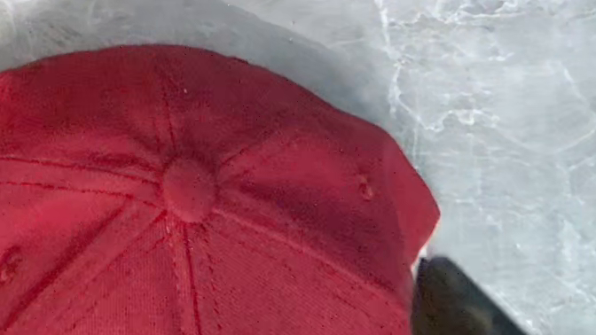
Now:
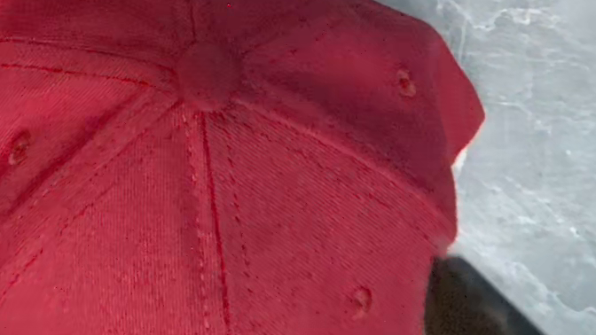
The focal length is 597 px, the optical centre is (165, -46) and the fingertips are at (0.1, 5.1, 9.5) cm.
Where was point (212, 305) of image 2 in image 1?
out of view
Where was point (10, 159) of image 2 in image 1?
[2, 276]
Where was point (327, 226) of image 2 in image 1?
[300, 329]
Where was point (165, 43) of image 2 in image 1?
[148, 158]
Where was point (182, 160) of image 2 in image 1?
[166, 270]
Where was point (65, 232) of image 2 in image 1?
out of view
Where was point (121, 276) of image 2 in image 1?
out of view
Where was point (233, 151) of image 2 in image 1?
[213, 260]
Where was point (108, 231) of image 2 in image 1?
out of view
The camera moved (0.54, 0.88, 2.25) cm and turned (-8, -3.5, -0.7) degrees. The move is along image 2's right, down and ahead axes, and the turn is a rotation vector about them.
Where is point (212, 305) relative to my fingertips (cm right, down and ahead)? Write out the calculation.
Match in image 1: out of view, so can't triangulate
Depth ≈ 14.3 cm
Right of the camera ≈ 1.1 cm
Down from the camera ≈ 7.9 cm
From the fingertips = (right, down, depth) - fingertips = (1.1, 7.9, 14.3) - (0.1, 5.1, 9.5) = (1.0, 2.8, 4.8) cm
Is that point where the fingertips would close? no
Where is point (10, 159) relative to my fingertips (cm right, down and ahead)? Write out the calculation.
Match in image 1: (2, 276)
Lens distortion: small
With the camera's turn undone = (2, 276) rotated by (8, 3.5, 0.7) degrees = (46, 170)
Disparity in x = 46 - 10 = 36 px
Pixels from centre = 46 - 165 = -119 px
Depth = (focal length · move right - pixels from centre · move ahead) / disparity = (597 · 0.54 - (-119) · 2.25) / 36 = (322.38 - (-267.75)) / 36 = 590.13 / 36 = 16.4 cm
Right of the camera ≈ -4.3 cm
Down from the camera ≈ 5.3 cm
From the fingertips = (right, down, depth) - fingertips = (-4.3, 5.3, 16.4) - (0.1, 5.1, 9.5) = (-4.4, 0.2, 6.9) cm
Is that point where the fingertips would close? no
